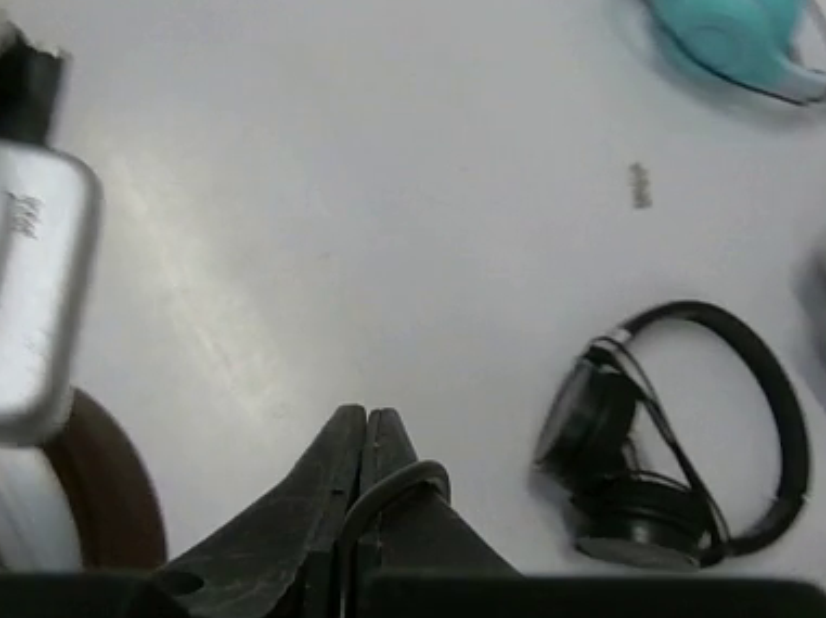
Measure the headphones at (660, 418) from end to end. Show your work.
Actual size ~ 13.3 cm
Endpoints: (616, 331), (729, 556)
Apparent size = sqrt((729 - 616)**2 + (556 - 331)**2) = 252 px
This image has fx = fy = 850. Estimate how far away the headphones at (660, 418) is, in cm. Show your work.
Depth = focal length * actual size / apparent size = 850 * 13.3 / 252 = 44.9 cm
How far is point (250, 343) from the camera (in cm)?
47.0
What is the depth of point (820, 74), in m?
0.532
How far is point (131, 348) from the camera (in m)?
0.459
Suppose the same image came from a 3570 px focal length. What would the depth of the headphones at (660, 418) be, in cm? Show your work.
Depth = focal length * actual size / apparent size = 3570 * 13.3 / 252 = 188.4 cm
